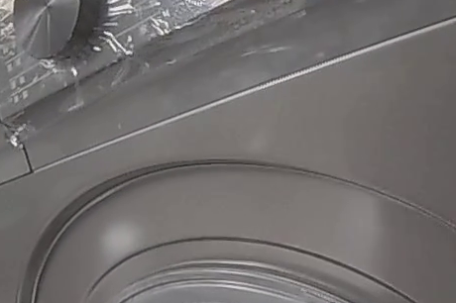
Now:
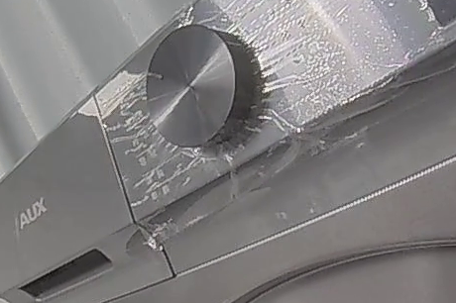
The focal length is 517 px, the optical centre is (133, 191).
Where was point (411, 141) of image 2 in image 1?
[219, 71]
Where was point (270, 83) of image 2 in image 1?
[114, 8]
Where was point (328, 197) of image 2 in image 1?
[152, 113]
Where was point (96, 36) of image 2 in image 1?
out of view
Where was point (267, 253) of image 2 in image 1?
[103, 157]
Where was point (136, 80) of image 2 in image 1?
out of view
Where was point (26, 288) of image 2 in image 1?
out of view
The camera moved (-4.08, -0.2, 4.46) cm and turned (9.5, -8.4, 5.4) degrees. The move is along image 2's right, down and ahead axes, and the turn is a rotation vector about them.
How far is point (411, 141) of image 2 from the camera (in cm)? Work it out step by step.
Match in image 1: (219, 71)
Lens distortion: too large to triangulate
Depth ≈ 19.4 cm
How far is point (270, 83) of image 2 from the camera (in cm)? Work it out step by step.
Match in image 1: (114, 8)
Lens distortion: too large to triangulate
Depth ≈ 22.7 cm
